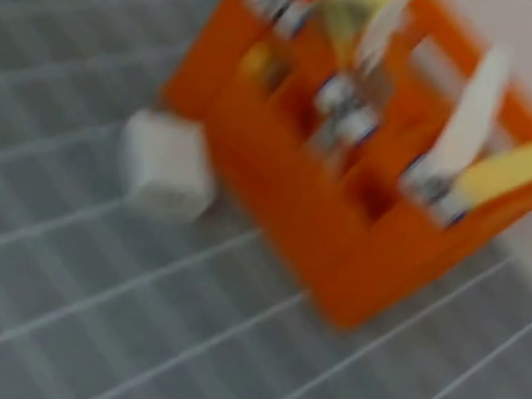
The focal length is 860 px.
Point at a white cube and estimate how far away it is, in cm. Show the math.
Pixel: (167, 167)
Edge pixels: (166, 114), (171, 218)
Apparent size = sqrt((171 - 166)^2 + (218 - 114)^2) = 104 px
Physical size: about 6.5 cm
Depth = focal length * physical size / apparent size = 860 * 6.5 / 104 = 53.8 cm
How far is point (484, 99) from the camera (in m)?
0.493
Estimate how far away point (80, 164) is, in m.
0.495
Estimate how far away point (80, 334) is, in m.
0.433
